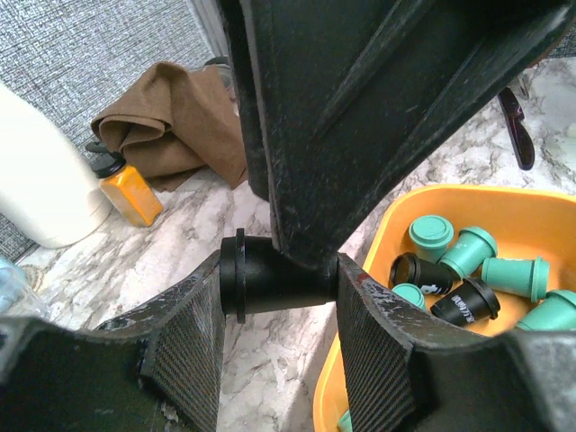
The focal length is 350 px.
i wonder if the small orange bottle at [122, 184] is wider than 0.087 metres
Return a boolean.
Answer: false
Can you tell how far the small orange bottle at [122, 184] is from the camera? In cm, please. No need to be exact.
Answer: That's 46 centimetres.
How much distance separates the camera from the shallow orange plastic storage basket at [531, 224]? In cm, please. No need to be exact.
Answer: Its depth is about 29 centimetres.
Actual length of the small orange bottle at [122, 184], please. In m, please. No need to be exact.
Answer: Probably 0.11 metres.
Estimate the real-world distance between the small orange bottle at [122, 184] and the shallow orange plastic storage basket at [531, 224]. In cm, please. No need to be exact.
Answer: Looks like 45 centimetres.
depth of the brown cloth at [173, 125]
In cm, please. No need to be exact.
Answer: Somewhere near 49 centimetres.
